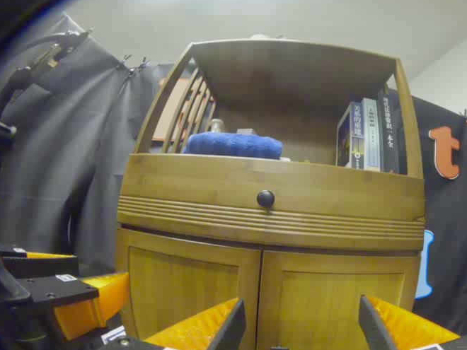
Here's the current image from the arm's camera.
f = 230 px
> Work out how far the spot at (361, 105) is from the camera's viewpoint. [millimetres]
517 millimetres
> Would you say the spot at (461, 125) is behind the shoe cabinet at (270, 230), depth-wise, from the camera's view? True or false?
true
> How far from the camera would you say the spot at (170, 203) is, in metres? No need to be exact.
0.35 metres
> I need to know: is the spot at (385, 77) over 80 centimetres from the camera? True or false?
false
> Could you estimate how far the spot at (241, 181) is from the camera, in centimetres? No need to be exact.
34 centimetres
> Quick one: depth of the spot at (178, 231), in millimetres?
328 millimetres
